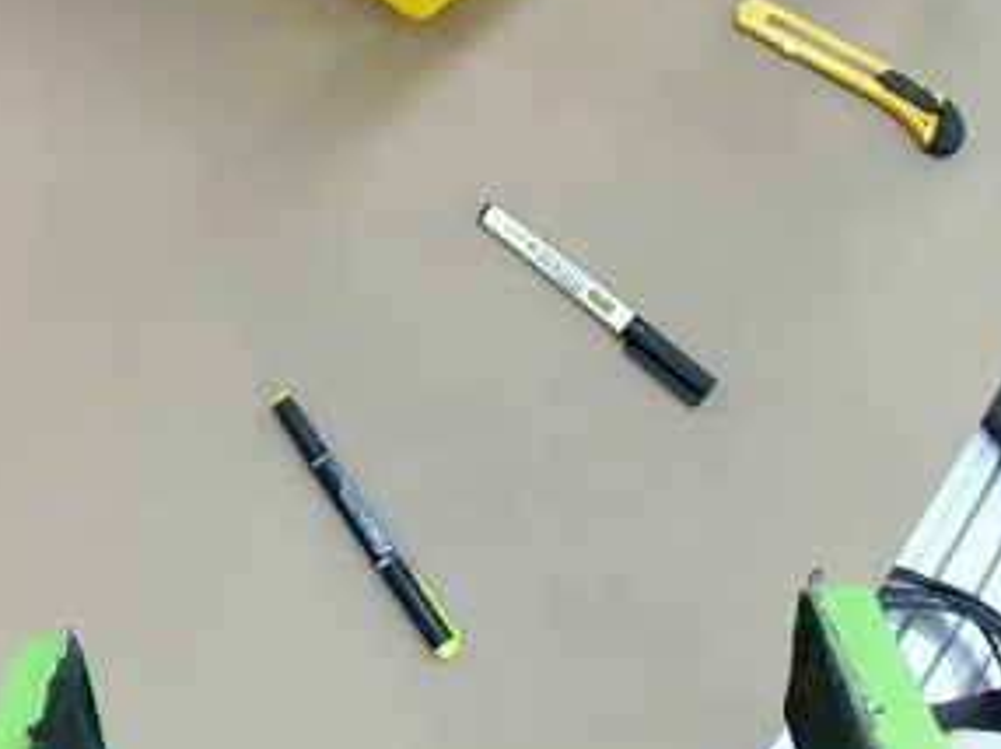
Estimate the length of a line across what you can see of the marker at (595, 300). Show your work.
True span: about 13.5 cm
Edge pixels: (488, 208), (706, 395)
Span in the image = sqrt((706 - 488)^2 + (395 - 208)^2) = 287 px
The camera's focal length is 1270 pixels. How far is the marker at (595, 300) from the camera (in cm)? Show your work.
Depth = focal length * true span / span in the image = 1270 * 13.5 / 287 = 59.7 cm
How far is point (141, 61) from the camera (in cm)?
62.6
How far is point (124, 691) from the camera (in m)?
0.491
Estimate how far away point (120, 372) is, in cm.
55.3
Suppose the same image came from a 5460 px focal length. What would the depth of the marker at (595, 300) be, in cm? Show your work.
Depth = focal length * true span / span in the image = 5460 * 13.5 / 287 = 256.8 cm
